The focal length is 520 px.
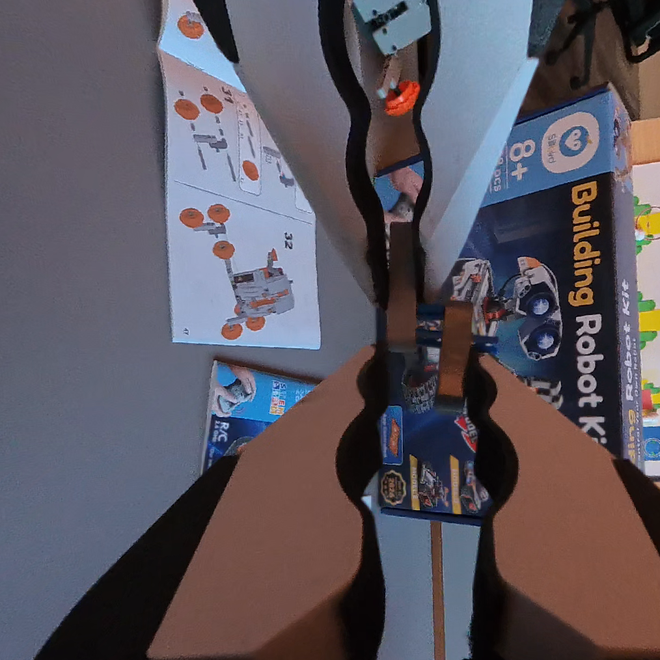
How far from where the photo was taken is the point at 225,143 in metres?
0.404

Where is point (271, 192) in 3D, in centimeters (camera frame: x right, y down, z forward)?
(-3.6, -9.8, 42.9)

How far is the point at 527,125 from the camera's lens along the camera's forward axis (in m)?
0.407

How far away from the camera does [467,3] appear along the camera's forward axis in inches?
4.24

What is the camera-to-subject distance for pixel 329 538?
0.077 meters

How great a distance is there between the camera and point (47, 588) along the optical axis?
291 mm

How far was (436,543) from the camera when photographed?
520 mm

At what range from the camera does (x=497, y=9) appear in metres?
0.107

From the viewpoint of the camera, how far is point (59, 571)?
0.972 ft

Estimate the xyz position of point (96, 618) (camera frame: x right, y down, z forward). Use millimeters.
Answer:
(-29, 38, 71)

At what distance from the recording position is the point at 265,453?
0.098 metres
